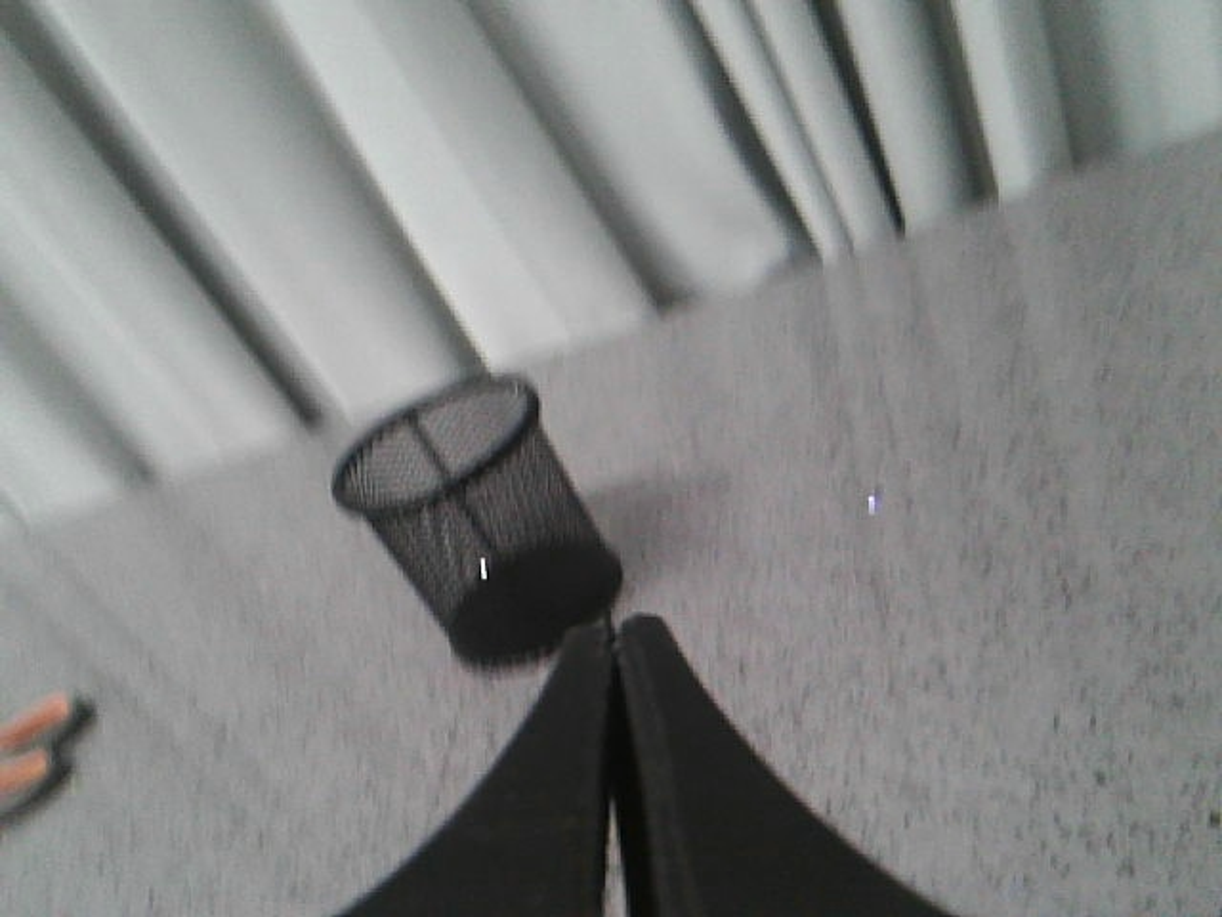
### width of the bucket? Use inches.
2.9

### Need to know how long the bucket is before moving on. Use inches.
4.7

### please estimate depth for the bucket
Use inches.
13.5

